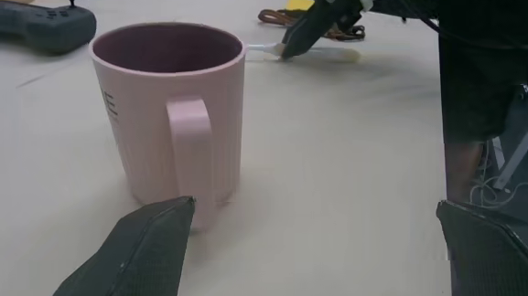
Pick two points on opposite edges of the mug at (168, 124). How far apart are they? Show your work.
Physical size ~ 6.6 cm
Endpoints: (110, 122), (240, 128)
Size in the image = sqrt((240 - 110)**2 + (128 - 122)**2) = 130 px
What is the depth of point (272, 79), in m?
0.38
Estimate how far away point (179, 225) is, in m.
0.09
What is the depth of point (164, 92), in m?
0.16
